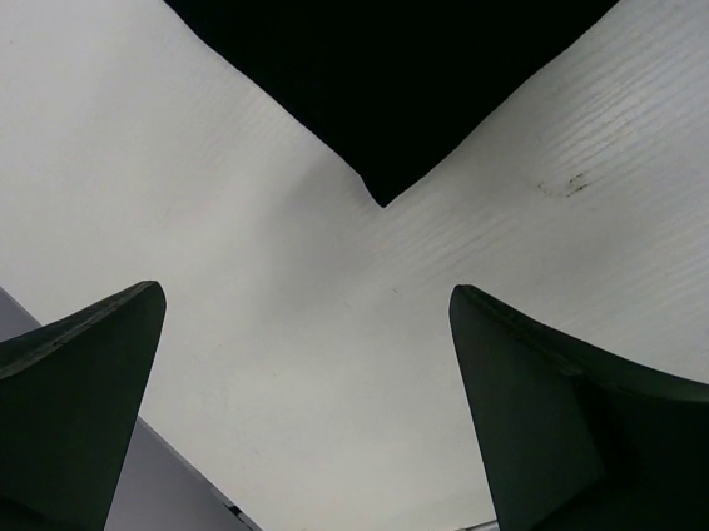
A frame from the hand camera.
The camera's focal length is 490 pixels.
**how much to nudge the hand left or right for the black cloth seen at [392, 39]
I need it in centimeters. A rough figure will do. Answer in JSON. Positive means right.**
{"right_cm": 3}

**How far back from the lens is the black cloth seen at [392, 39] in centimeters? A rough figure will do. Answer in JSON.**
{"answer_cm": 17}

